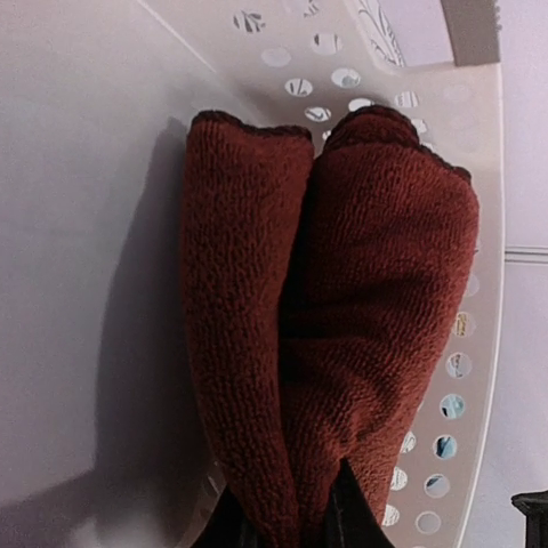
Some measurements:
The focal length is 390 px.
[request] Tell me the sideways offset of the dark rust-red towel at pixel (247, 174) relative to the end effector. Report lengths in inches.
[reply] Left 0.4 in
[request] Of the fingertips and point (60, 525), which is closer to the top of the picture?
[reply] The fingertips
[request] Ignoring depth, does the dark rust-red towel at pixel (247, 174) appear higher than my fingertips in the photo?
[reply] Yes
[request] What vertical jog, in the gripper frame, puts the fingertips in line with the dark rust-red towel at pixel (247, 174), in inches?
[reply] Up 2.8 in
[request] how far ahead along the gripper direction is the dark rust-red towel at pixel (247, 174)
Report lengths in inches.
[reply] 0.7 in
